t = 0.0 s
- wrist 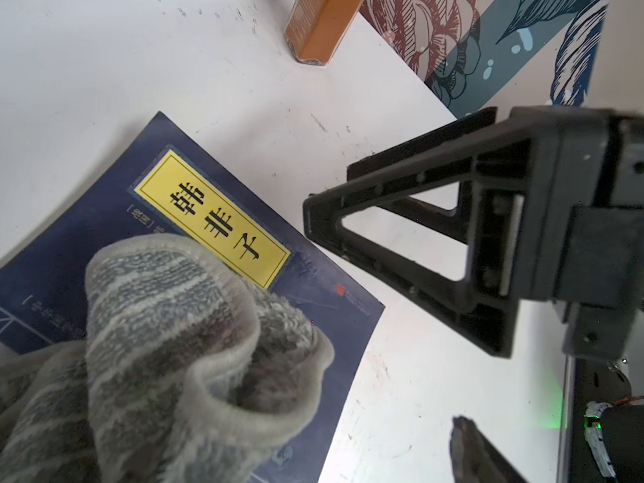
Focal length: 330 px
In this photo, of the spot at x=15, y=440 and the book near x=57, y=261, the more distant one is the book near x=57, y=261.
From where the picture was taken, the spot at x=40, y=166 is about 18.5 cm away.
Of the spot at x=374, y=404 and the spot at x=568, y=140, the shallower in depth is the spot at x=568, y=140.
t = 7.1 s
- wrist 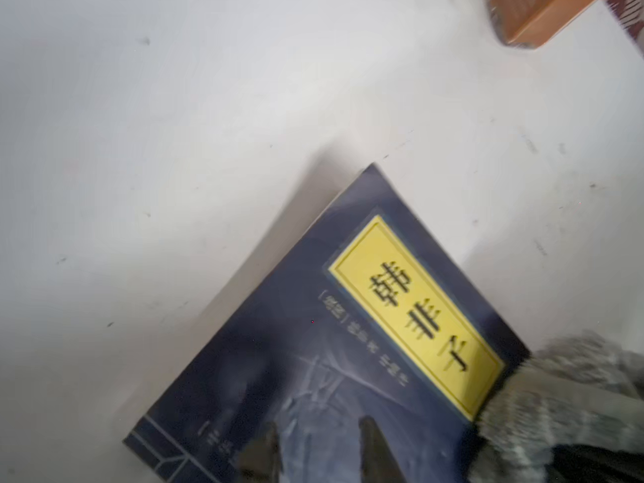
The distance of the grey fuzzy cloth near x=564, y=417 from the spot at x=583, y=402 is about 0.8 cm.
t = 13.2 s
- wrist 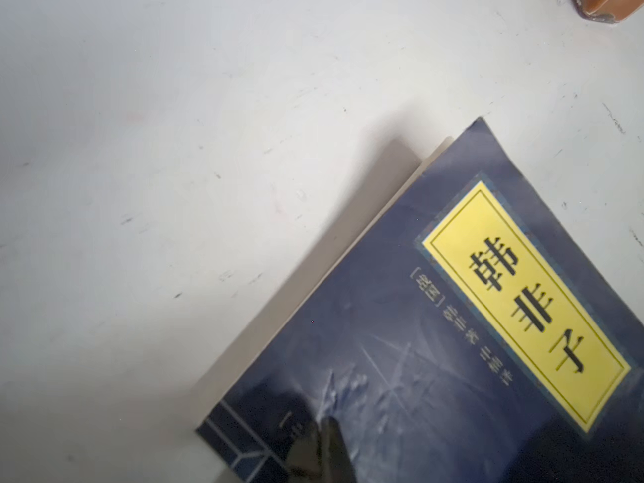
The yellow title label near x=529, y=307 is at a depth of 12.5 cm.
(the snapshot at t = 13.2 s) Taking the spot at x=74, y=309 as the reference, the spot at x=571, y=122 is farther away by 10.2 cm.
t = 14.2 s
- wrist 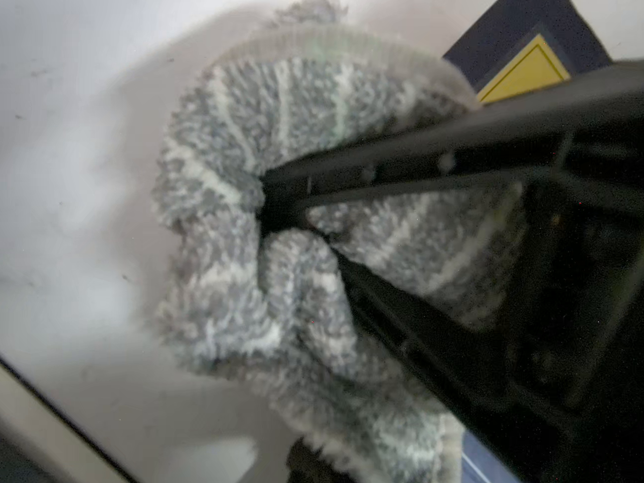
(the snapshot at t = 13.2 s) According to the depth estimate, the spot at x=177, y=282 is 10.3 cm from the camera.
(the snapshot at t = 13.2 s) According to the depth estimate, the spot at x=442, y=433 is 10.8 cm from the camera.
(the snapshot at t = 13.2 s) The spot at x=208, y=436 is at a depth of 9.0 cm.
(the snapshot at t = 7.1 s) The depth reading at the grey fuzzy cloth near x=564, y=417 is 12.3 cm.
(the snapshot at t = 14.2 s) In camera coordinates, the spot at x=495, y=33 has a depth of 11.1 cm.
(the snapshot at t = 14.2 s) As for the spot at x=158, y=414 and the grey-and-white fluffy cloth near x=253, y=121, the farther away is the spot at x=158, y=414.
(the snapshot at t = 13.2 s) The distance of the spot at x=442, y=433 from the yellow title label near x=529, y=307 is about 5.4 cm.
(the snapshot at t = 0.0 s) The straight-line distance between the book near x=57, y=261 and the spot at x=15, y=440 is 8.2 cm.
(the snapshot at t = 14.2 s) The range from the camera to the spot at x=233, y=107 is 6.7 cm.
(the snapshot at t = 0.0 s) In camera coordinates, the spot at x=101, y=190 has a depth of 17.9 cm.
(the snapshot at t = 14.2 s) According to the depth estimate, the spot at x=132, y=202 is 9.2 cm from the camera.
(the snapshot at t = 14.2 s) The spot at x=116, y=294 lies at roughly 8.9 cm from the camera.
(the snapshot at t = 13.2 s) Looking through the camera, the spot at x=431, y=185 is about 12.1 cm away.
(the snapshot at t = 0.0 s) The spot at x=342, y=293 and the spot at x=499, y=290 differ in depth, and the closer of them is the spot at x=499, y=290.
